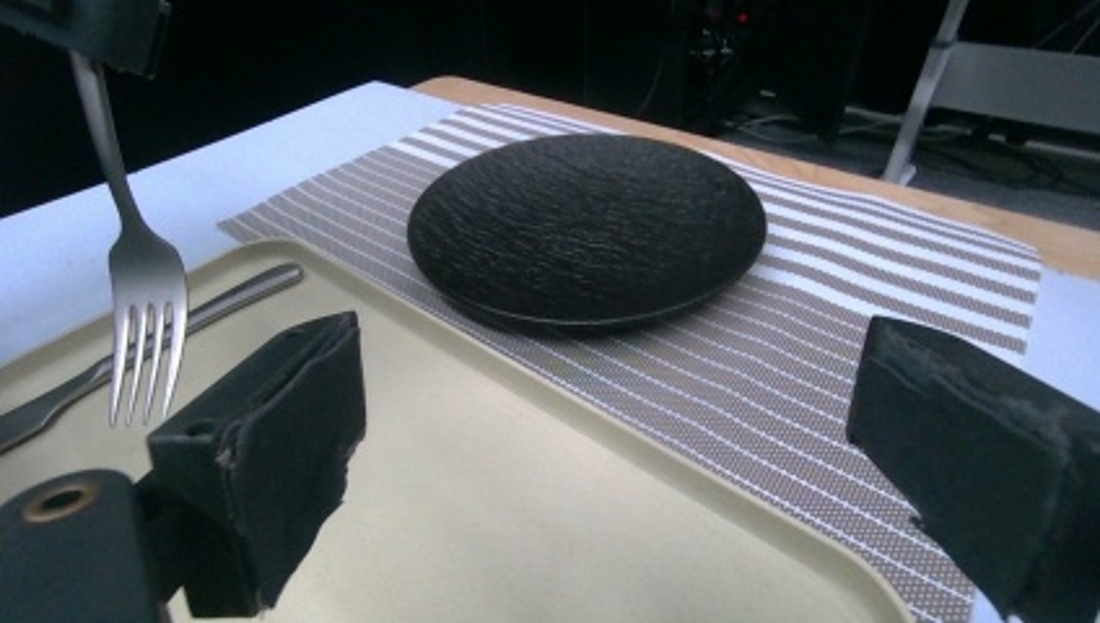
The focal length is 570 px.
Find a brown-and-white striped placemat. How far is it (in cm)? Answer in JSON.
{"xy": [727, 382], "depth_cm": 25.7}
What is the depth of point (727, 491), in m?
0.203
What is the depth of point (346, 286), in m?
0.317
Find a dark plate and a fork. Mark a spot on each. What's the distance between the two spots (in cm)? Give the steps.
Dark plate: pixel (582, 229), depth ≈ 34.4 cm
Fork: pixel (146, 266), depth ≈ 18.8 cm
Offset in the image plane ≈ 15.9 cm
Depth offset = 34.4 - 18.8 = 15.6 cm
Straight-line distance = √(offset in the image plane² + depth offset²) = √(15.9² + 15.6²) = 22.3 cm
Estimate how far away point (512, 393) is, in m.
0.255
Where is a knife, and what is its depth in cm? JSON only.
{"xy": [29, 419], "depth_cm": 25.1}
